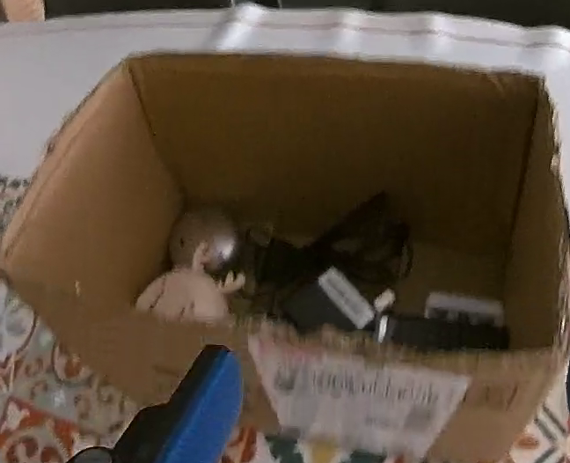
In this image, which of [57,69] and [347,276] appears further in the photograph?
[57,69]

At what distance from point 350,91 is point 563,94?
0.285 metres

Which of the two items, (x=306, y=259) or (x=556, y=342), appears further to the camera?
(x=306, y=259)

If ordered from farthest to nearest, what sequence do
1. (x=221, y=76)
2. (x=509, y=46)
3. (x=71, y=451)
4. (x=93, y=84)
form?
1. (x=93, y=84)
2. (x=509, y=46)
3. (x=71, y=451)
4. (x=221, y=76)

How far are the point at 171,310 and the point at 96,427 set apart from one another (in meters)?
0.103

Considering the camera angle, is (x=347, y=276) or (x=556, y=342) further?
(x=347, y=276)

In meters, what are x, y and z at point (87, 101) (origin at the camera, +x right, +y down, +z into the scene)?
(-0.109, -0.067, 0.274)

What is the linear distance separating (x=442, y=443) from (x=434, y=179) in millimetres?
146

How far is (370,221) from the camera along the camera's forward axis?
321 mm

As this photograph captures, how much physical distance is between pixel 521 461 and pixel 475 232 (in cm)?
14.3

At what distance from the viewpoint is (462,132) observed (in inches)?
10.50

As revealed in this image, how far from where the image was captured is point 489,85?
0.785ft

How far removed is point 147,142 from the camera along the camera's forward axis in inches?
13.09

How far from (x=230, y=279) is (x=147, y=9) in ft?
1.793

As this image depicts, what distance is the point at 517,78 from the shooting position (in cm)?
23.2

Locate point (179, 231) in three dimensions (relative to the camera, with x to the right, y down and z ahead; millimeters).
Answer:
(-72, 1, 364)

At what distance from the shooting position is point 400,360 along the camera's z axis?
0.166m

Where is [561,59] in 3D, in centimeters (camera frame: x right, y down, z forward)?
(27.2, -17.4, 47.3)

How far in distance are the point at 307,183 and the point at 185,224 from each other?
0.304 feet

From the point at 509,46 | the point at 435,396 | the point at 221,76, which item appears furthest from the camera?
the point at 509,46

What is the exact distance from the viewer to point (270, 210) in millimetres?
365

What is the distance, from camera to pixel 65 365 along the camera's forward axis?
358 millimetres

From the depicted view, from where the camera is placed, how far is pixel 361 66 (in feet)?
0.841
